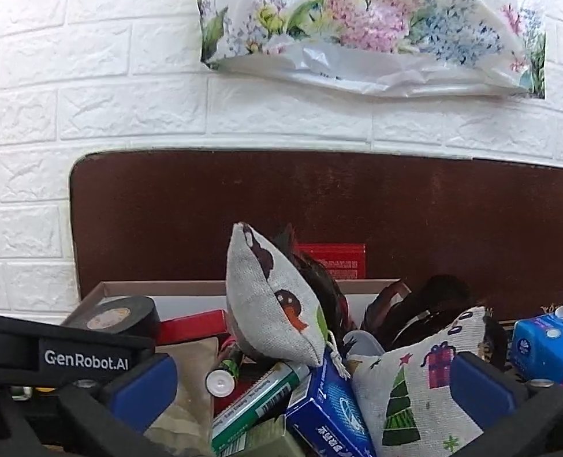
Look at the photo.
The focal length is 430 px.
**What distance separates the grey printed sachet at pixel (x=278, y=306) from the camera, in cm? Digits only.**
19.7

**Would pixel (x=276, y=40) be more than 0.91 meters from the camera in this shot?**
no

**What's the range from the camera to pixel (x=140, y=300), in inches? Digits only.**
11.7

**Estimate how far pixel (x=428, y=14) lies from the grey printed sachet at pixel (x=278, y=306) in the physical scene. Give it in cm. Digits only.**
37.5

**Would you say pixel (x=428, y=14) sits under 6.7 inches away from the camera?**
no

